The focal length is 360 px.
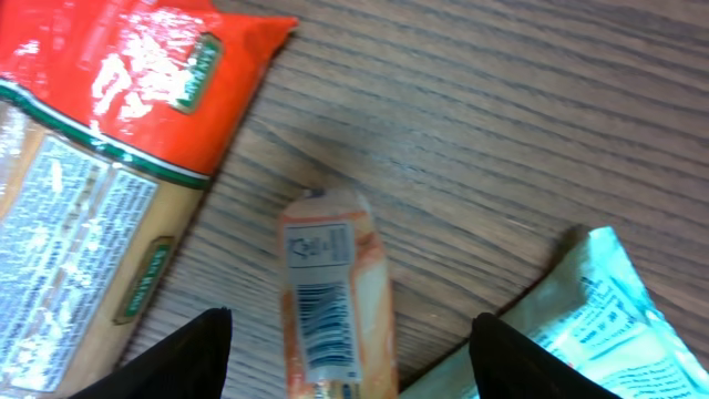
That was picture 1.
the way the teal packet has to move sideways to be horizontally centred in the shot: left.
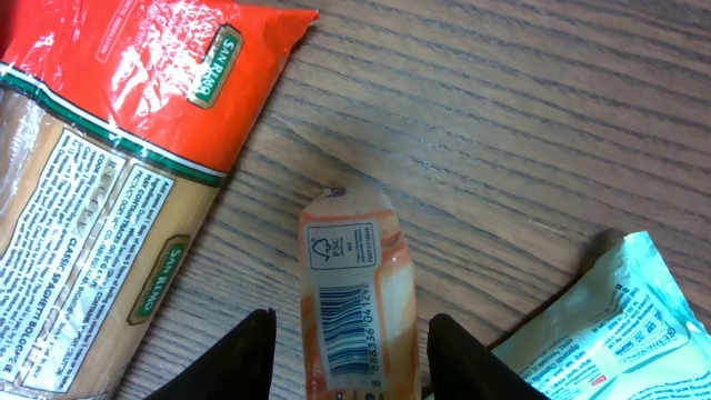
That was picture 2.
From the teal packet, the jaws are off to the left as seen in the photo.
